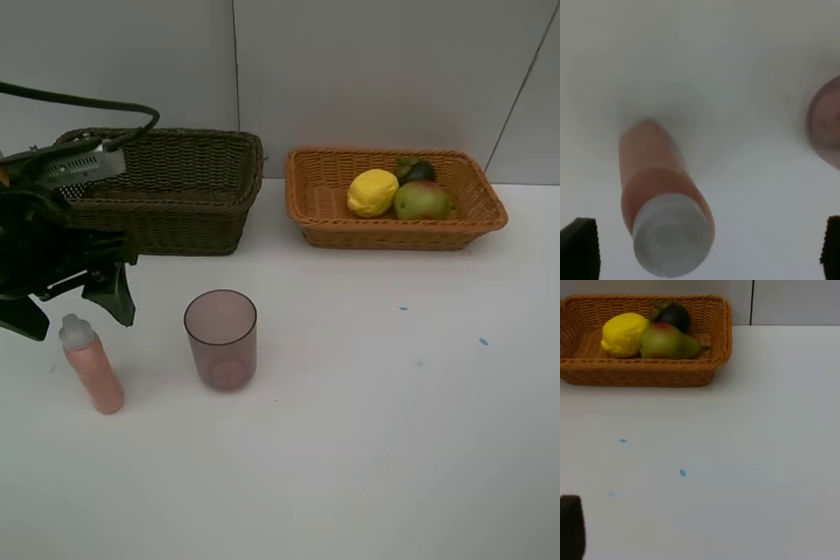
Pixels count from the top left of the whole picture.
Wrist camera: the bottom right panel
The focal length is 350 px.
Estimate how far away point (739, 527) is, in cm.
38.9
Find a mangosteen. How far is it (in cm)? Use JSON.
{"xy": [672, 315], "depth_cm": 55.9}
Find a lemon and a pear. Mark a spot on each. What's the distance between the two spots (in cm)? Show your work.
Lemon: pixel (622, 333), depth ≈ 53.2 cm
Pear: pixel (667, 341), depth ≈ 50.8 cm
Gap in the image plane ≈ 7.2 cm
Depth gap = 53.2 - 50.8 = 2.4 cm
Straight-line distance = sqrt(gap in the image plane^2 + depth gap^2) = sqrt(7.2^2 + 2.4^2) = 7.6 cm
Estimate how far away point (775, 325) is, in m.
0.672
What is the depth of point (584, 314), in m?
0.633
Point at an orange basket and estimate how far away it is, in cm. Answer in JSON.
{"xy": [631, 373], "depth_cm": 51.6}
